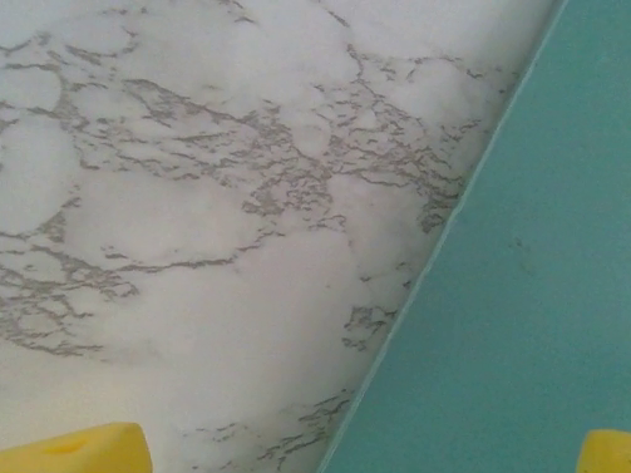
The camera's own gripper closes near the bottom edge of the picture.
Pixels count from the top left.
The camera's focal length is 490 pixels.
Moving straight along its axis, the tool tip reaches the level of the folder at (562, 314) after 6.1cm.
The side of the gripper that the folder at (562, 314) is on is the right.
